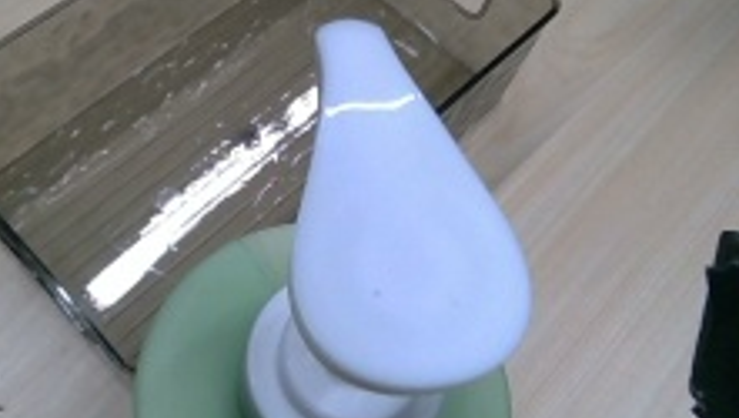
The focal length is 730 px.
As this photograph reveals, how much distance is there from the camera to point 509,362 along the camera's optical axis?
0.355m

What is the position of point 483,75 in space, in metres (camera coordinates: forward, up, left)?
(0.331, 0.059, -0.049)

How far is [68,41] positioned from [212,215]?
4.25 inches

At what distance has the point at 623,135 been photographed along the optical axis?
0.427m

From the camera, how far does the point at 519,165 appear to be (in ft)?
1.331

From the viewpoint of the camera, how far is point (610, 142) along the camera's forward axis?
0.423 meters

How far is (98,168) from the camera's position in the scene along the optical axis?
358 mm

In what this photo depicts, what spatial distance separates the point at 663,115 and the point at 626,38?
0.182 ft

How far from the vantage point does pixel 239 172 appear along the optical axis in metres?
0.373

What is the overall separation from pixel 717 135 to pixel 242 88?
27.0cm

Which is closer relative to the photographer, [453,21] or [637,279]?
[637,279]

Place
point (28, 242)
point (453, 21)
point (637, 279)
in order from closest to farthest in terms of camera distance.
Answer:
point (28, 242) < point (637, 279) < point (453, 21)

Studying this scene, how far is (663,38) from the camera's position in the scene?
46.5 cm

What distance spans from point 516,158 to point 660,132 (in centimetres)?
8.9

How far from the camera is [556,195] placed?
401 mm

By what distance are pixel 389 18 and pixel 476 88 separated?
11.9 cm

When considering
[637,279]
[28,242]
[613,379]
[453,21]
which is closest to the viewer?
[28,242]

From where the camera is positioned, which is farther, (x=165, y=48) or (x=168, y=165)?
(x=165, y=48)

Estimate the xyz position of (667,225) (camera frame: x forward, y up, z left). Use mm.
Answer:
(405, -9, -155)

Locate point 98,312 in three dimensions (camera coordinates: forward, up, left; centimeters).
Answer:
(32.8, -4.9, 12.7)

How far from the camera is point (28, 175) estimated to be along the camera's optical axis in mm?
350

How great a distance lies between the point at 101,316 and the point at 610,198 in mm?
270

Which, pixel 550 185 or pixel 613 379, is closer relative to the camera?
pixel 613 379
